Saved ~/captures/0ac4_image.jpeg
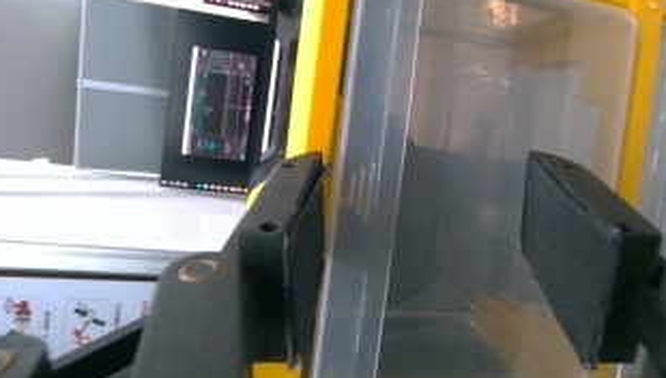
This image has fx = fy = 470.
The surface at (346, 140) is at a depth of 11 centimeters.
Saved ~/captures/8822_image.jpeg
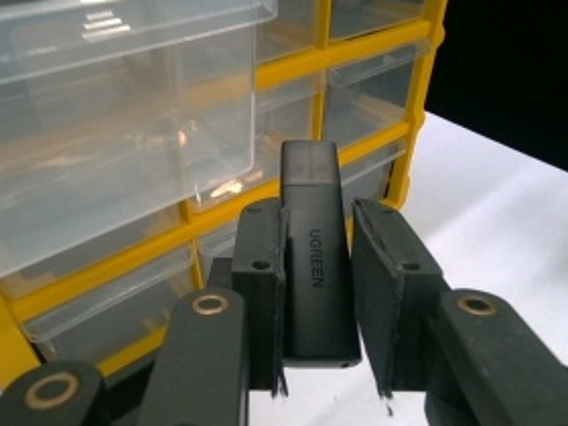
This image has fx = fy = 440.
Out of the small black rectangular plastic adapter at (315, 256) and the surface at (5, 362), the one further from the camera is the surface at (5, 362).
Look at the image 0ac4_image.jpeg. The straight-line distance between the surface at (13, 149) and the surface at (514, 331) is 335 centimeters.
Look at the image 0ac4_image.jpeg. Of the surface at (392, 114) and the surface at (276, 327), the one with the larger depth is the surface at (392, 114).
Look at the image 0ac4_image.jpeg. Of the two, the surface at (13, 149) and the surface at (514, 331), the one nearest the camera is the surface at (514, 331).
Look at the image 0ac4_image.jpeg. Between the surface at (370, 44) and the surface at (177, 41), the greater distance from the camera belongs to the surface at (177, 41).
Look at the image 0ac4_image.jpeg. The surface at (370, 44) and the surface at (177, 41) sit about 160 centimeters from each other.
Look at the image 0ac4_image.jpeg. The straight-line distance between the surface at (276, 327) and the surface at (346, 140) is 5 centimeters.
